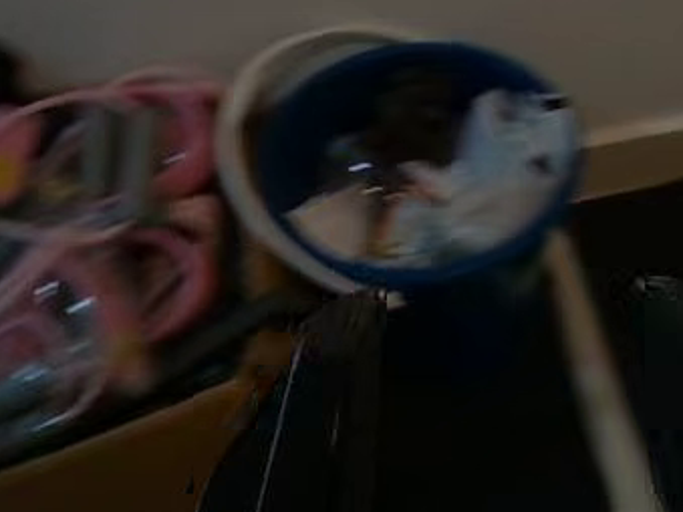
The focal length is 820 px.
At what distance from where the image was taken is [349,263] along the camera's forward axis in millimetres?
705

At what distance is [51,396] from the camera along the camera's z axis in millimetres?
645

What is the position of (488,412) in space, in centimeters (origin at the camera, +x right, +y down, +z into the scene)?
(16.0, 16.8, 89.0)

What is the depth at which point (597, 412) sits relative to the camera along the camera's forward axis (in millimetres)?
854

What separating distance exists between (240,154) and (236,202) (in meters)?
0.055

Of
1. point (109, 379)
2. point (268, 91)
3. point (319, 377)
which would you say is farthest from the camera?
point (268, 91)

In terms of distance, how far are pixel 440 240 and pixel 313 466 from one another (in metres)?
0.655

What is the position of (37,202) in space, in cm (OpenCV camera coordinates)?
(-24.5, -4.5, 70.1)

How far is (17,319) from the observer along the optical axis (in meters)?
0.671

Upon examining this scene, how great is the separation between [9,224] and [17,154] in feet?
0.199

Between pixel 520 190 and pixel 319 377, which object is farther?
pixel 520 190

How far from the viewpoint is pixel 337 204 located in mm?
806

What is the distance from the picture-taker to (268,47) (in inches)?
33.51

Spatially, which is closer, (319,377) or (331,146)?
(319,377)

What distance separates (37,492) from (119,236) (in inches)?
7.81

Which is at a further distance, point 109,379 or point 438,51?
point 438,51

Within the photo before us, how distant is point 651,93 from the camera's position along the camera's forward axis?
3.000 ft

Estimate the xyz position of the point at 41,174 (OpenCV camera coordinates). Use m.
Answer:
(-0.245, -0.069, 0.708)

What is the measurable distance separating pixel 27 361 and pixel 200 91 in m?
0.274

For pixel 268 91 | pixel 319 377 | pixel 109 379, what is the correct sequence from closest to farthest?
pixel 319 377 → pixel 109 379 → pixel 268 91

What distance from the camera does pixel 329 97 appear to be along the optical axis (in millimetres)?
813

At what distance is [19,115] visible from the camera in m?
0.713

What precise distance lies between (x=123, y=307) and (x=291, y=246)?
0.446 feet
